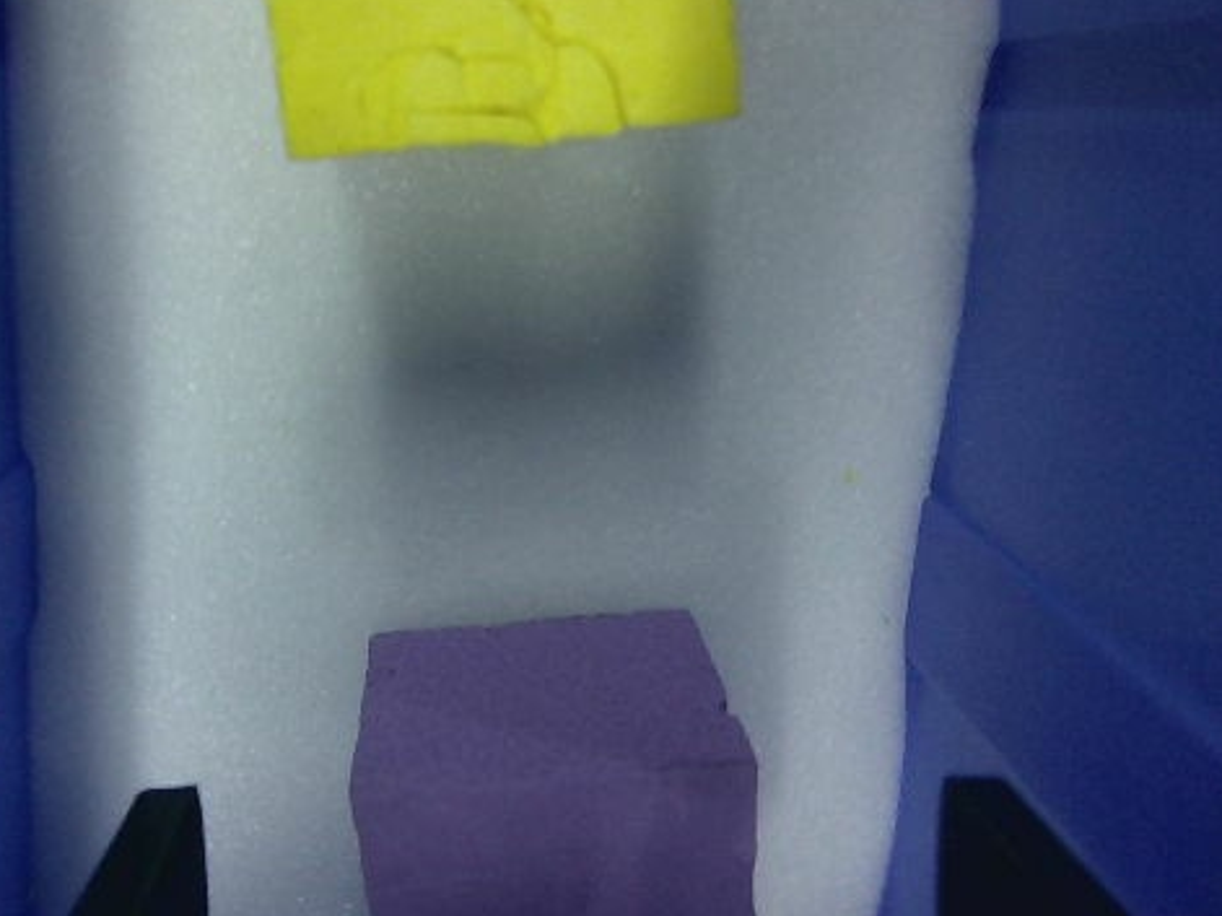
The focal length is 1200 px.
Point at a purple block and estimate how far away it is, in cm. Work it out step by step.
Pixel: (561, 797)
Edges: (354, 810), (756, 805)
Size in the image = √((756 - 354)² + (810 - 805)²) = 402 px
Actual size ≈ 6.2 cm
Distance from the camera = focal length · actual size / size in the image = 1200 · 6.2 / 402 = 18.5 cm
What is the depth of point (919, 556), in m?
0.225
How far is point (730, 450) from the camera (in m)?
0.224
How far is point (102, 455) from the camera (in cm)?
22.4
